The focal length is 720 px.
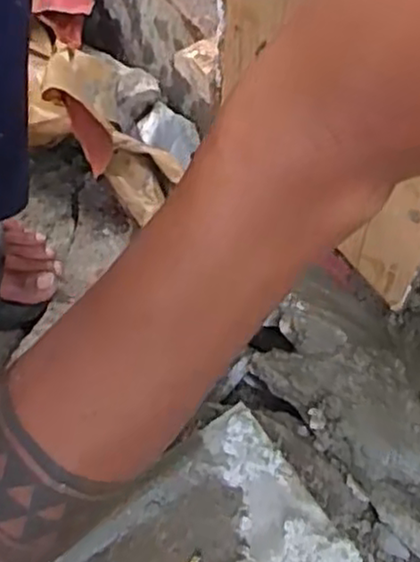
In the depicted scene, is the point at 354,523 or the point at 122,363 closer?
the point at 122,363

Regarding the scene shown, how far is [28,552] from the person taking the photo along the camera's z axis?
25.9 cm

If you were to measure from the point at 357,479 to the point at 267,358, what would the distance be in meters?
0.13

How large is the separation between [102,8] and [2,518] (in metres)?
0.69

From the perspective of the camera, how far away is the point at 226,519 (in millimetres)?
558

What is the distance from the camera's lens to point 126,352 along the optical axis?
0.770 ft

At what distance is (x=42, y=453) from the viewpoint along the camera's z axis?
0.800 ft

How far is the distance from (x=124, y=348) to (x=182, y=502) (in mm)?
368

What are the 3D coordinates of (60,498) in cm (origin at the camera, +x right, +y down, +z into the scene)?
(-5.4, 7.8, 25.1)

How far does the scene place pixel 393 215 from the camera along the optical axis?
0.44 metres

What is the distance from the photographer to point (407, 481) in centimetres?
57.9

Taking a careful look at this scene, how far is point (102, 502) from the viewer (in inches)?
10.39

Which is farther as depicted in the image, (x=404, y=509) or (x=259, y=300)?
(x=404, y=509)

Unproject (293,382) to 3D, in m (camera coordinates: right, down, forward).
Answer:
(0.074, 0.090, 0.630)

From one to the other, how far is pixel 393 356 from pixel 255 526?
18.5cm

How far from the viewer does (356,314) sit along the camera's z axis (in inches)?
25.19

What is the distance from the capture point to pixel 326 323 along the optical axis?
647 mm

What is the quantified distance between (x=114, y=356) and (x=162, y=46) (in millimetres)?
583

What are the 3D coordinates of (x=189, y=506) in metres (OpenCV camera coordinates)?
(-0.017, 0.181, 0.565)

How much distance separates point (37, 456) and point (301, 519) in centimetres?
34.5
